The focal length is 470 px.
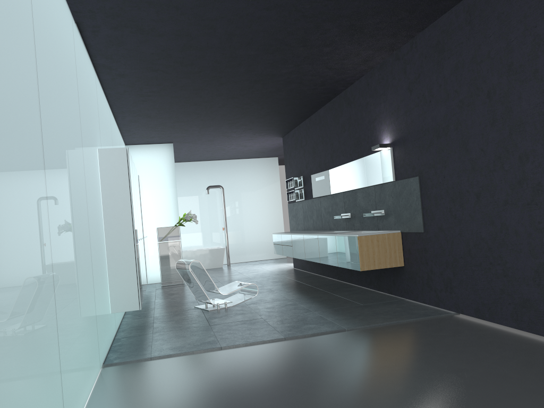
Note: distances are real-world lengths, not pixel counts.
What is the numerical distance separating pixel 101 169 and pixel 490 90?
4891 millimetres

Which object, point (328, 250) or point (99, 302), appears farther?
point (328, 250)

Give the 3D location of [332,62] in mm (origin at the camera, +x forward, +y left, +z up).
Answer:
(7341, -940, 2367)

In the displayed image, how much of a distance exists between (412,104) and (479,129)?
152cm

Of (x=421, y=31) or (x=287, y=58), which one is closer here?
(x=421, y=31)

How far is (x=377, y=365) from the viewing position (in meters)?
4.38

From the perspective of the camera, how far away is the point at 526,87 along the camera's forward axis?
470 centimetres

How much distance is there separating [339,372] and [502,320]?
88.2 inches

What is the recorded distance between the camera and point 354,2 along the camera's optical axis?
17.5 feet

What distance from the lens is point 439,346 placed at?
4798 millimetres

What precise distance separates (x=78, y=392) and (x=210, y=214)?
13274 mm

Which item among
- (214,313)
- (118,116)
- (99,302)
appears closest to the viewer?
(99,302)

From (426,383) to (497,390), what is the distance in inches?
20.7

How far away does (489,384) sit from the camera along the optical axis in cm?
369

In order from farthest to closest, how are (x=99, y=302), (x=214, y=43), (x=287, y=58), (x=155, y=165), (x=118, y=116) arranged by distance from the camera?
(x=155, y=165) > (x=118, y=116) > (x=287, y=58) > (x=214, y=43) > (x=99, y=302)

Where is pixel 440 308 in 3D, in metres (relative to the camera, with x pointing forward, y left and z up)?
(6.52, -2.34, -1.30)

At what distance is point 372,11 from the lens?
18.4 feet

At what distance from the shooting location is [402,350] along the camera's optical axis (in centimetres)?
476

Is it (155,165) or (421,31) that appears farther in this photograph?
(155,165)

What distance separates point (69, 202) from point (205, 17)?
2.74 meters

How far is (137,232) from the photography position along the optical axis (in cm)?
698

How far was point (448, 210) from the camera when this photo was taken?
612 centimetres

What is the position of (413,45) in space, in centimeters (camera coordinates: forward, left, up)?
(660, -199, 236)
